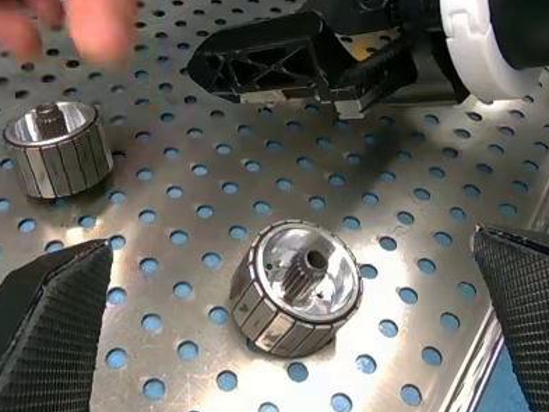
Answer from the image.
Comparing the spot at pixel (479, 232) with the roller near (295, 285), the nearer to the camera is the spot at pixel (479, 232).
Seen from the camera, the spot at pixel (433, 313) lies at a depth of 18 centimetres.
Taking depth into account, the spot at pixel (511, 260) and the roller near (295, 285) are 7 centimetres apart.
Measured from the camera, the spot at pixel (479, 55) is 15 centimetres away.
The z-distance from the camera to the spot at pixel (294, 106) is 24 centimetres.
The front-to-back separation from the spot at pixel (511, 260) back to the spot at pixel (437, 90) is 9 centimetres.
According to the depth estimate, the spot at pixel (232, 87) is 20 centimetres from the camera.
